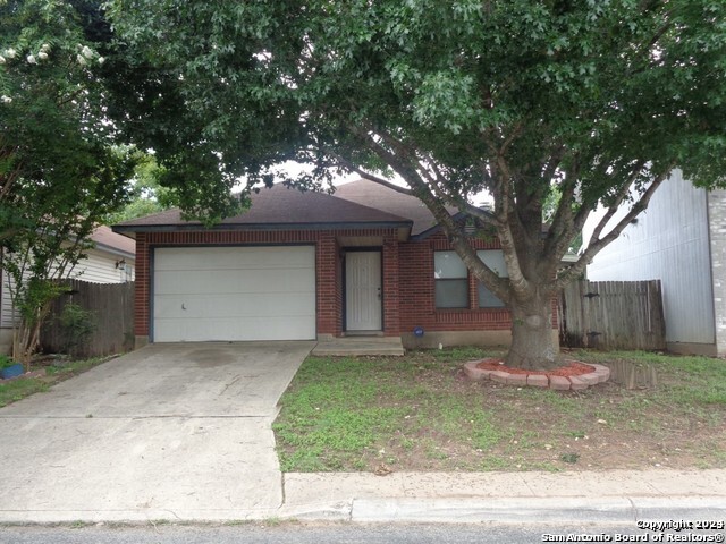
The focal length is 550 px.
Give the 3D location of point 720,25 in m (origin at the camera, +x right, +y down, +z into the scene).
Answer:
(3.44, -2.37, 5.27)

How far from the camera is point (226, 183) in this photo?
383 inches

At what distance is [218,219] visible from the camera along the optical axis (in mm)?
10758

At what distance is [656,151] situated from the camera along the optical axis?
269 inches

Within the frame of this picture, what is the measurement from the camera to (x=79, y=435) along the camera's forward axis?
20.1 ft

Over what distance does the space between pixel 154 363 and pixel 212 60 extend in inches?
226

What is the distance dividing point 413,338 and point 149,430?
718 cm

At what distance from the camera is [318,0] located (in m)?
6.21

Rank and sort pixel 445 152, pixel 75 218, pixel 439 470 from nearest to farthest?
pixel 439 470 < pixel 445 152 < pixel 75 218

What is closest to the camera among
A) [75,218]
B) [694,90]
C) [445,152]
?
[694,90]

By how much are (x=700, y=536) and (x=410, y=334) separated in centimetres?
862

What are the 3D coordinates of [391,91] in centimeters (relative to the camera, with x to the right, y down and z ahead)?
(33, -208, 630)

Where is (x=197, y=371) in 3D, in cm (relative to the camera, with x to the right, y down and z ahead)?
(-276, 166, 917)

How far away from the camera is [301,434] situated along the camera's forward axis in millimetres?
5977

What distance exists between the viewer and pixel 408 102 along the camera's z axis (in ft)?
20.8

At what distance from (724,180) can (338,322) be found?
24.7ft

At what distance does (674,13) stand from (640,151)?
1.61 m

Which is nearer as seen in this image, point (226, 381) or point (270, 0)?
point (270, 0)

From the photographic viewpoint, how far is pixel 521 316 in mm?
8430

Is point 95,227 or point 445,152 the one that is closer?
point 445,152

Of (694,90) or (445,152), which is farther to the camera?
(445,152)

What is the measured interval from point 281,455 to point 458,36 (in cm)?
457

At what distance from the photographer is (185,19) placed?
6672 mm
